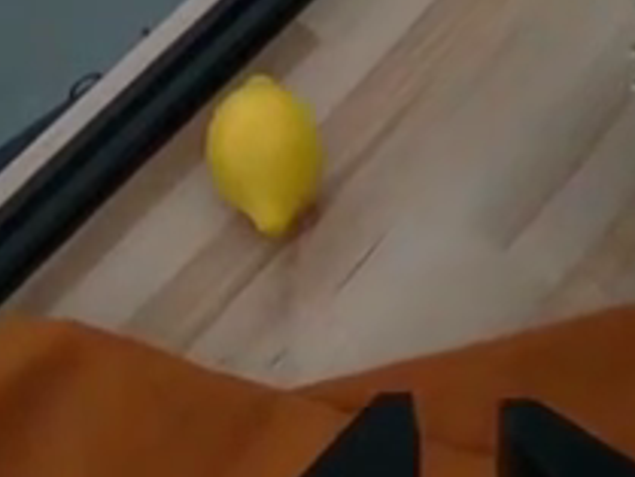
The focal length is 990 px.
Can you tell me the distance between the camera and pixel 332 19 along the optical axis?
16.46 inches

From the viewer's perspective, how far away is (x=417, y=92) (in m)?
0.404

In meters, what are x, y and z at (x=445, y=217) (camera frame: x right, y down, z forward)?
(0.050, -0.008, 0.384)

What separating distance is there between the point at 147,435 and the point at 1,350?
0.055 m

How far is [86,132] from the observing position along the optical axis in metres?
0.388

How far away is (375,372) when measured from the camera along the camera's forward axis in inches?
14.00

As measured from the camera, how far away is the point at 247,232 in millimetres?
382

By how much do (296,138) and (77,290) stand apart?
0.101m

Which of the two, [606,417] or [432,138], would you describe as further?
[432,138]

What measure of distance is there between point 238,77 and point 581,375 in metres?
0.181

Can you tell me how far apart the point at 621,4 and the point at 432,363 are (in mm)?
179

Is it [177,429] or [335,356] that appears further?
[335,356]

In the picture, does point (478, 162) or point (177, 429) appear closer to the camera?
point (177, 429)

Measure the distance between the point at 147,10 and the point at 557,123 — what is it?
1.166 meters

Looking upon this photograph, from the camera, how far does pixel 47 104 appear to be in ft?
4.649

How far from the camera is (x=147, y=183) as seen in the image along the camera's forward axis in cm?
39.1

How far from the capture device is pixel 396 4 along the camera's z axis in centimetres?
41.9

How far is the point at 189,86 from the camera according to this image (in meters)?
0.395

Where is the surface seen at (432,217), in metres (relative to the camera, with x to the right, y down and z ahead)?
(0.046, -0.008, 0.384)

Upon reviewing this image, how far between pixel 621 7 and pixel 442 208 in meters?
0.122

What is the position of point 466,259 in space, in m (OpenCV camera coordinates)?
(0.058, 0.008, 0.377)
